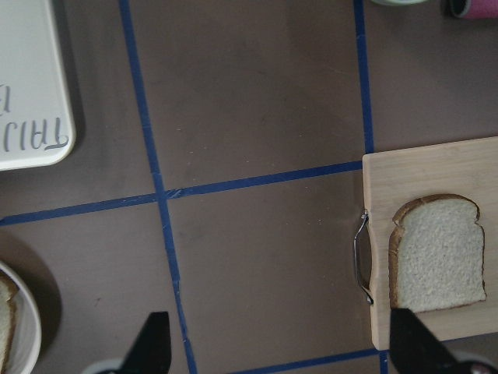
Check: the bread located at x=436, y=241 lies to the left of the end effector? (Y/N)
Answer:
N
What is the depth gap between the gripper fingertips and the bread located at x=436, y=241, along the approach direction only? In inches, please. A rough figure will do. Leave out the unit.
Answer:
9
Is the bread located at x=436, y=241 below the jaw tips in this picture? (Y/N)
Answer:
N
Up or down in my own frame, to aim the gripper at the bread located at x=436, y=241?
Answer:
down
